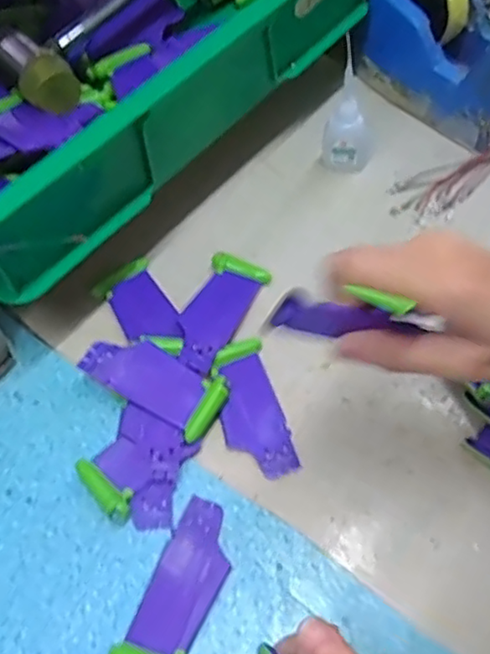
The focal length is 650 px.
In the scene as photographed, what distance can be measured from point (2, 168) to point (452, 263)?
0.975ft

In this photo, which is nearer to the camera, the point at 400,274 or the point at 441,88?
the point at 400,274

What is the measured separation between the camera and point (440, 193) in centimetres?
47.5

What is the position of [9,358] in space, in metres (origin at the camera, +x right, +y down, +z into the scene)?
(-0.154, 0.019, 0.444)

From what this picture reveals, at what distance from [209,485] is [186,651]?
0.279 ft

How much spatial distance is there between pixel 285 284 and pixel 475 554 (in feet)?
0.68

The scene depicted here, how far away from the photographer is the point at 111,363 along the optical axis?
1.355ft

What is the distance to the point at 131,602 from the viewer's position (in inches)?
14.48

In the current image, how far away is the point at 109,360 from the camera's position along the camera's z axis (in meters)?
0.41

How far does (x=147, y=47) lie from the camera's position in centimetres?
46.0

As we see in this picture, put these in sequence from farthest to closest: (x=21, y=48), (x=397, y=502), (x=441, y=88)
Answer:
1. (x=441, y=88)
2. (x=21, y=48)
3. (x=397, y=502)

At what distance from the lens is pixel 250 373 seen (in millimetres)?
415

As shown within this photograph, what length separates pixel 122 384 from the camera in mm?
408

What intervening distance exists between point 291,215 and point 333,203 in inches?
1.34

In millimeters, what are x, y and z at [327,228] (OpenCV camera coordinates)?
(62, -73, 468)

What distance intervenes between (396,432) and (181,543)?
141mm

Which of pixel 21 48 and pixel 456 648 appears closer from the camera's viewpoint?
pixel 456 648

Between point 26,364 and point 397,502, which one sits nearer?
point 397,502

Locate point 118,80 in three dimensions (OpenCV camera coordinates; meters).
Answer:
(-0.090, -0.177, 0.458)

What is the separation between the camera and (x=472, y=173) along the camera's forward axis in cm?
47.8

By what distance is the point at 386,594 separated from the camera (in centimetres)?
35.7

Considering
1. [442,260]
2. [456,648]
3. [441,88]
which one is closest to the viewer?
[442,260]
